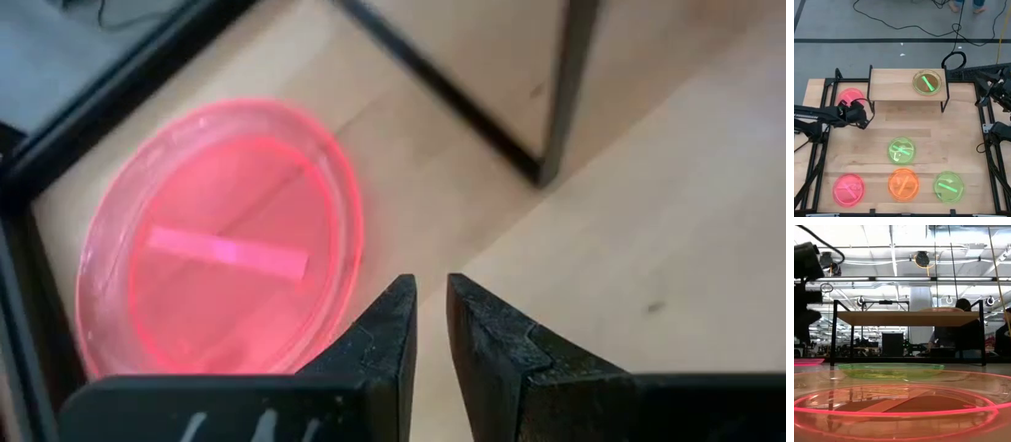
(1) How far must the jaws travel forward to reach the level of the pink plate seen at (220, 239) (mm)? A rough figure will do. Tell me briefly.
Solution: The pink plate seen at (220, 239): 99 mm.
(2) How far left/right must the TCP travel to sit in line with the pink plate seen at (220, 239) (mm)? A rough figure will do. Reply in plain English.
Solution: 104 mm left to line up with the pink plate seen at (220, 239).
